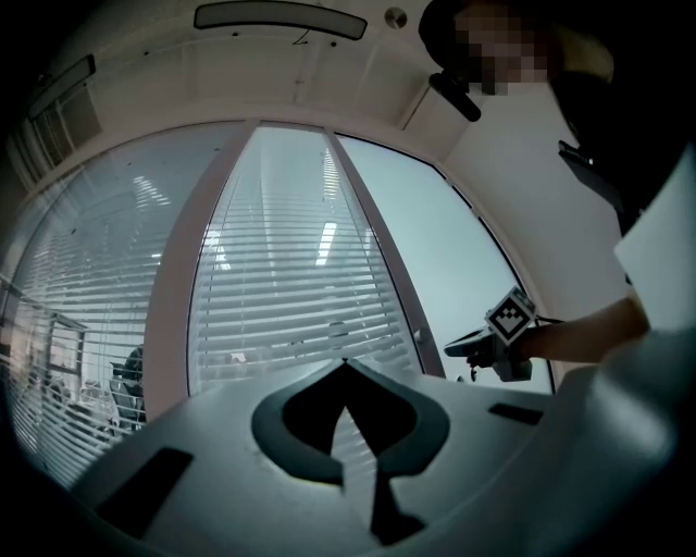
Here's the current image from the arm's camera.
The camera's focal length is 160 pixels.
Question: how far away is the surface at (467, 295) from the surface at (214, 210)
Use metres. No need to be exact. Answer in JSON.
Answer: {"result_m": 0.75}

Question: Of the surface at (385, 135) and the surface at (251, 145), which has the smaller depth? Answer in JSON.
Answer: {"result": "surface at (251, 145)"}

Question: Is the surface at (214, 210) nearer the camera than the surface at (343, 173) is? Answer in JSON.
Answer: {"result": true}

